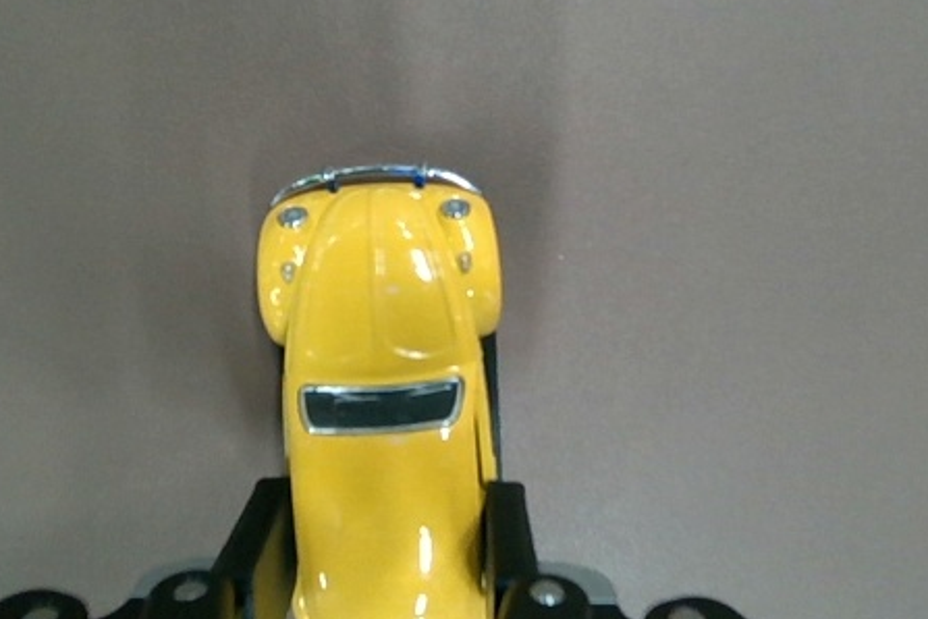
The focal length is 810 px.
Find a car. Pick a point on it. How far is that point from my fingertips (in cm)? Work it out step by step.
Where the fingertips would meet: at (394, 528), depth ≈ 16.4 cm
Car: at (380, 420), depth ≈ 14.1 cm
Ahead = object depth - fingertip depth = 14.1 - 16.4 = -2.3 cm
Right of the fingertips ≈ -0.1 cm
Down from the fingertips ≈ -2.7 cm
Distance = √(ahead² + right² + down²) = √((-2.3)² + (-0.1)² + (-2.7)²) = 3.5 cm
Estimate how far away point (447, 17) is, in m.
0.164
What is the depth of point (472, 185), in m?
0.169
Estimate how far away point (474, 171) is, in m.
0.169
